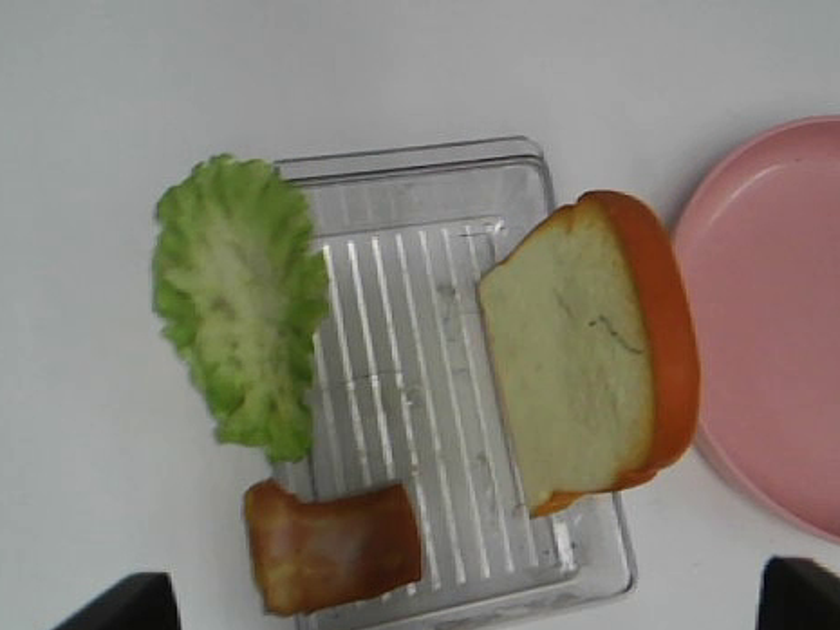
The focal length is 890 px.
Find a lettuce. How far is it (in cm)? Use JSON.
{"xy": [239, 280], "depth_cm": 32.6}
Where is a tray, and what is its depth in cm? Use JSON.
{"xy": [416, 221], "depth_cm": 41.3}
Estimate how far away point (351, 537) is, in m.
0.372
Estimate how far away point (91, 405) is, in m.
0.368
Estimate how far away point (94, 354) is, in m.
0.373
